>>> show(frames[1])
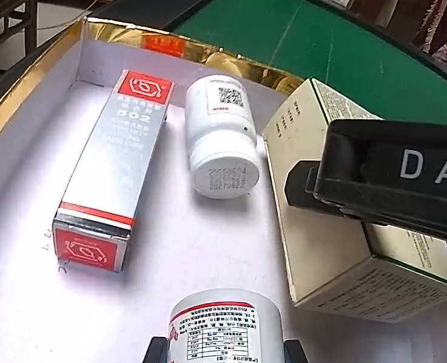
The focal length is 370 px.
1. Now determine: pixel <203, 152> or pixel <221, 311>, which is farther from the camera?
pixel <203, 152>
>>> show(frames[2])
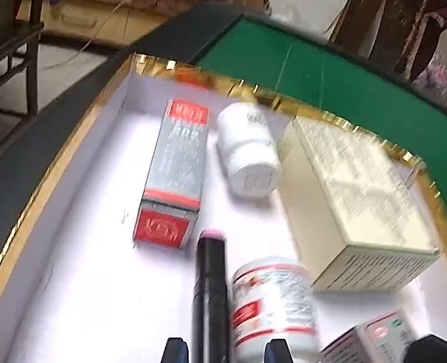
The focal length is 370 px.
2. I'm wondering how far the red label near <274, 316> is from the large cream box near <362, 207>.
approx. 0.081 meters
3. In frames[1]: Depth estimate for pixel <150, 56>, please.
approx. 0.191 meters
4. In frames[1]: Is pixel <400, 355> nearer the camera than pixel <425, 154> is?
no
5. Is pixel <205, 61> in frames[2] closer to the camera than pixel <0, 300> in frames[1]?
no
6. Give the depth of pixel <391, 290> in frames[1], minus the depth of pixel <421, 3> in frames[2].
-0.909 meters
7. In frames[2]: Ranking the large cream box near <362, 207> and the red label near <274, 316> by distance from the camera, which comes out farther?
the large cream box
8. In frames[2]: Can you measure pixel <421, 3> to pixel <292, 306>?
approx. 1.284 meters
